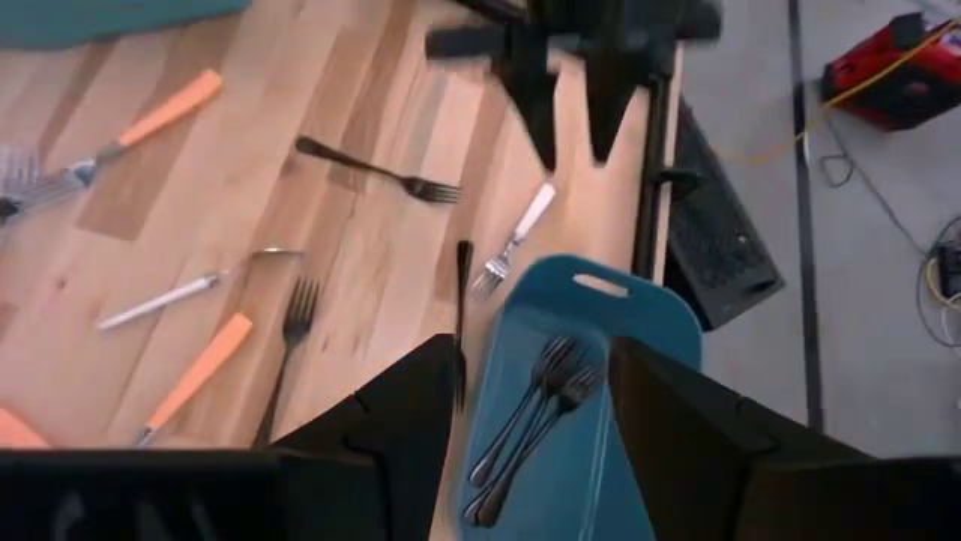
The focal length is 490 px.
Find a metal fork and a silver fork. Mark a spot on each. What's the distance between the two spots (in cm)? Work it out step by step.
Metal fork: pixel (559, 347), depth ≈ 51.6 cm
Silver fork: pixel (496, 272), depth ≈ 51.8 cm
Gap across the image ≈ 10.4 cm
Depth gap = 51.8 - 51.6 = 0.2 cm
Distance = √(gap across the image² + depth gap²) = √(10.4² + 0.2²) = 10.4 cm
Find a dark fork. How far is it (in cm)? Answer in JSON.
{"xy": [431, 193], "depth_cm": 52.0}
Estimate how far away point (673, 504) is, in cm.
7.7
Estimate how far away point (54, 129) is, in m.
0.421
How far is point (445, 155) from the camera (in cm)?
53.9
